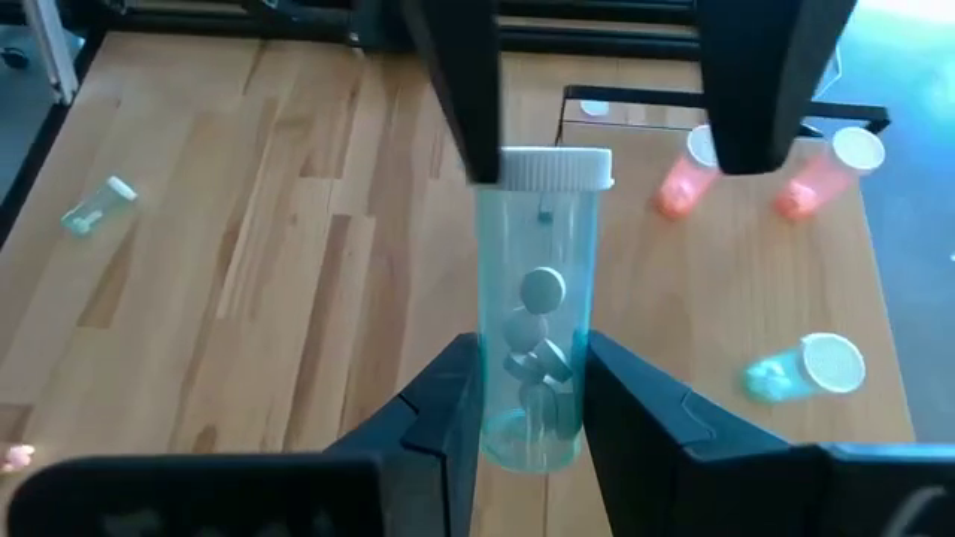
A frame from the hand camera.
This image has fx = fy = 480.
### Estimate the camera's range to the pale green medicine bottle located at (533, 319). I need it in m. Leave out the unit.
0.093

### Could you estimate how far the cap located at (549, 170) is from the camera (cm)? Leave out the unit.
8.6

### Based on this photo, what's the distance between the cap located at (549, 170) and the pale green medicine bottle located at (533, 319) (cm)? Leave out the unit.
2.8

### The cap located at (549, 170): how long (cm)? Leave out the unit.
2.0

